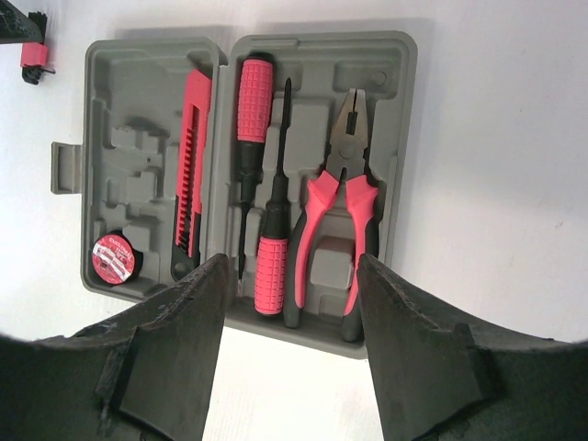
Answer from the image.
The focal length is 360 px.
Would the test x < width / 2 evaluate to true for the grey tool case @ <123, 172>? Answer: yes
If this photo were mirrored left to right, would the part of the grey tool case @ <123, 172> end up on the right half? Answer: yes
